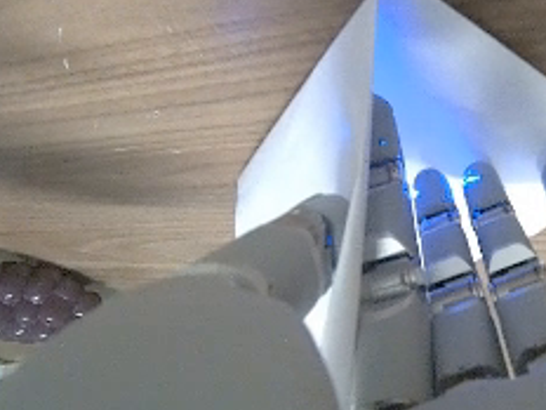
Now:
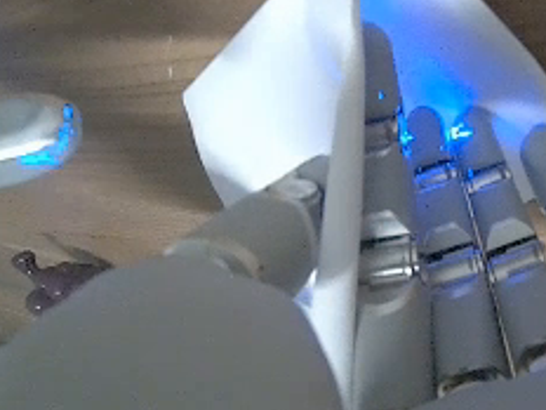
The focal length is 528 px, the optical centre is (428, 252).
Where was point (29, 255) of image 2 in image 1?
out of view
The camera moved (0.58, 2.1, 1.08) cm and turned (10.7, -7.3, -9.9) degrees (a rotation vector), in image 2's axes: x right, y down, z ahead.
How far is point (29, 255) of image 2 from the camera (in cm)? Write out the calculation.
Match in image 1: out of view, so can't triangulate
Depth by eye ≈ 45.2 cm
